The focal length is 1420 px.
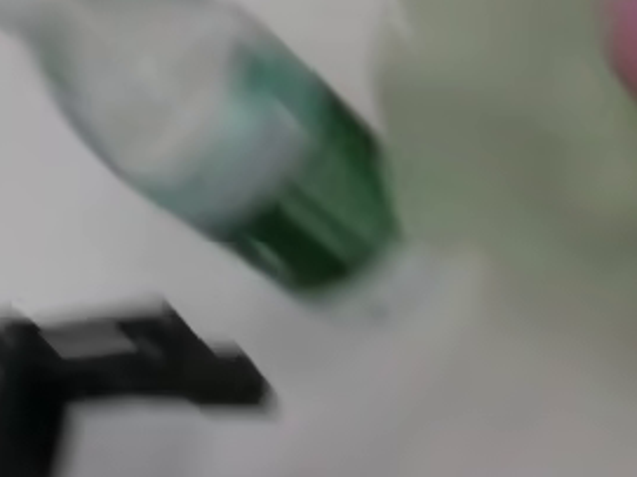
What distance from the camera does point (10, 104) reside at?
0.672 m

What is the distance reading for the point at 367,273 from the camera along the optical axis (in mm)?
444

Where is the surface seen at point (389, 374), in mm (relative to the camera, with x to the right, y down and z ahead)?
(22, 43, 450)

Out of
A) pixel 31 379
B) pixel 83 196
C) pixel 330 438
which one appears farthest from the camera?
pixel 83 196

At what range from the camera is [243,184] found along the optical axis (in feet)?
1.313

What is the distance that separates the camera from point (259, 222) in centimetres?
41.2

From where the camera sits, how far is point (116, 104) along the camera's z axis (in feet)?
1.252

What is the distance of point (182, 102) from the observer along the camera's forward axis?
1.256ft

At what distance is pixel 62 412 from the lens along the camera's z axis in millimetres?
390

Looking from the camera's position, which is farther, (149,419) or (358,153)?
(149,419)

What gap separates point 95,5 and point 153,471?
0.184 meters

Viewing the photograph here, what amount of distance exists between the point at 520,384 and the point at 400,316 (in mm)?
57

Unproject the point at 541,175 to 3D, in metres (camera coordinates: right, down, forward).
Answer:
(0.068, -0.020, 0.432)

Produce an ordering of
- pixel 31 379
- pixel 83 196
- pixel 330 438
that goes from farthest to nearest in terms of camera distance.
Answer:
1. pixel 83 196
2. pixel 330 438
3. pixel 31 379

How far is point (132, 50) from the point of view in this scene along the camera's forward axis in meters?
0.376

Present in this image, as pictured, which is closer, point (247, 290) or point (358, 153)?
point (358, 153)

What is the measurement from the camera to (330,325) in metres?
0.478

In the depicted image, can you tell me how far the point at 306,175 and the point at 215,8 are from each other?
0.052 metres

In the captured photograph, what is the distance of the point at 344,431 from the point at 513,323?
6.5 cm

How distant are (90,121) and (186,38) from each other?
0.034m

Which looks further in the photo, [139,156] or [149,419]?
[149,419]

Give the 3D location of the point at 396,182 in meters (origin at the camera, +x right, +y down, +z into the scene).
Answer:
(0.022, -0.016, 0.411)

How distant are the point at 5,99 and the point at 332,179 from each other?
30.4 centimetres
